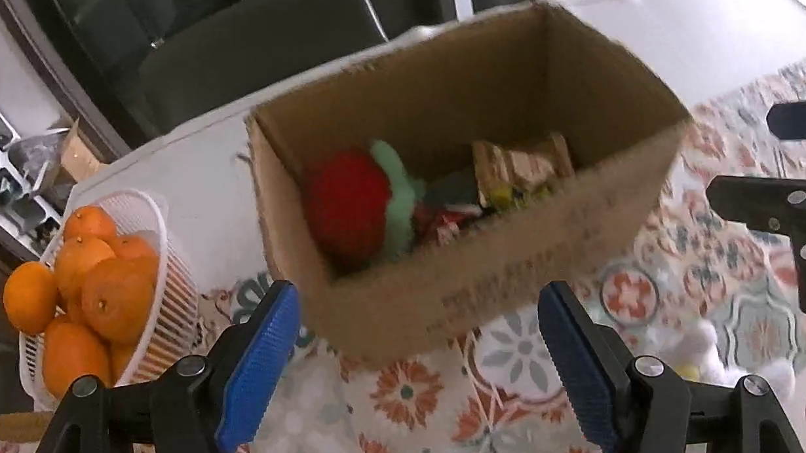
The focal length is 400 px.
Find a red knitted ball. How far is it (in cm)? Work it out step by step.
Pixel: (345, 190)
Edge pixels: (324, 163), (377, 252)
Size in the image = √((377 − 324)² + (252 − 163)²) = 104 px
True size ≈ 7.6 cm
Distance = focal length × true size / size in the image = 400 × 7.6 / 104 = 29.2 cm
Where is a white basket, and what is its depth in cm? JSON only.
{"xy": [167, 338], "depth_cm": 27.8}
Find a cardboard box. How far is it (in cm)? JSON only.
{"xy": [527, 72], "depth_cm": 31.6}
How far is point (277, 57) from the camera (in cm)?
53.7
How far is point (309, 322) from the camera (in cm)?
18.2
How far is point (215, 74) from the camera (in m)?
0.524
